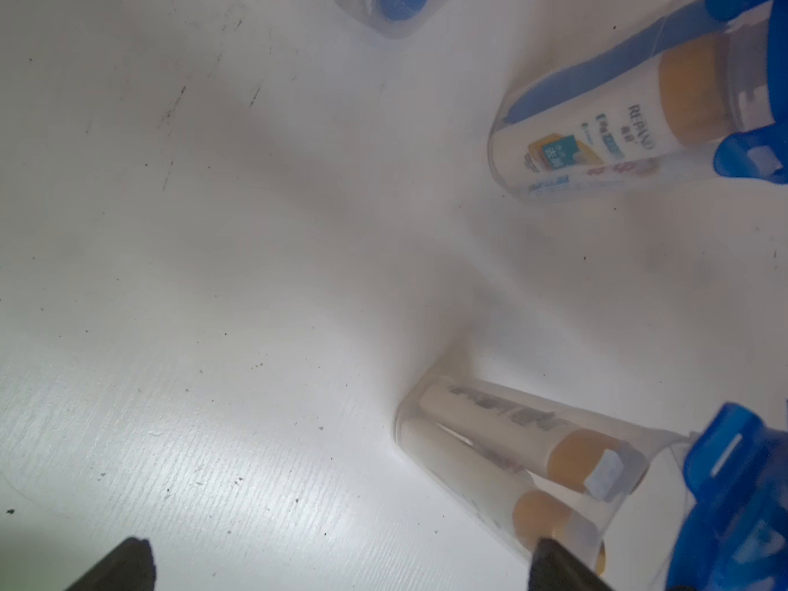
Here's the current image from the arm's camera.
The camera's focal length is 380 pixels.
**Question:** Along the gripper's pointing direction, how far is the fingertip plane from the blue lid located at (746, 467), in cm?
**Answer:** 3.6cm.

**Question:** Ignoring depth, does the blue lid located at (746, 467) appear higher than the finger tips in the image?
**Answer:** Yes.

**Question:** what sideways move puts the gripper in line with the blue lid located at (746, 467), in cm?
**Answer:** 13.8cm right.

